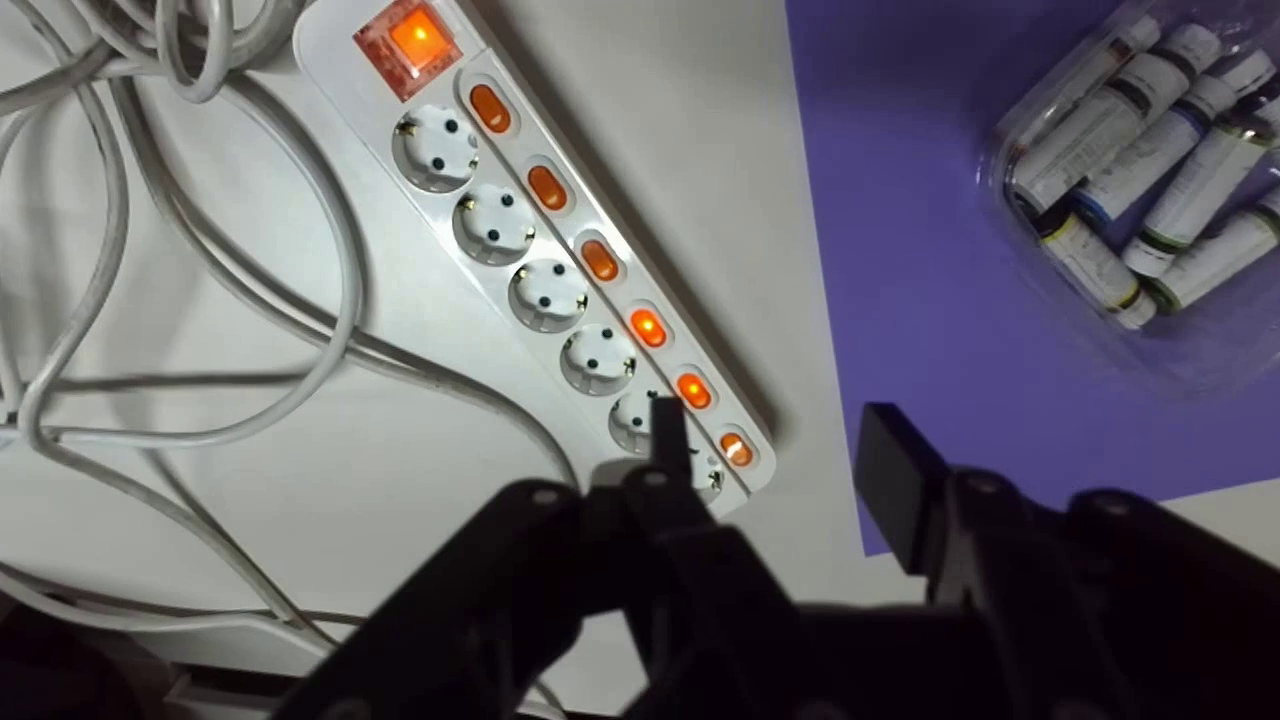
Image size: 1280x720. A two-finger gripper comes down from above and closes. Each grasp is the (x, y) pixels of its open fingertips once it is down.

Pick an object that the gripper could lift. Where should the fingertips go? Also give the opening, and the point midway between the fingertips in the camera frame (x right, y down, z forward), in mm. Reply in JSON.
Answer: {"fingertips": [[1005, 214], [1150, 43]], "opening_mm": 90, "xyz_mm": [197, -106, 336]}

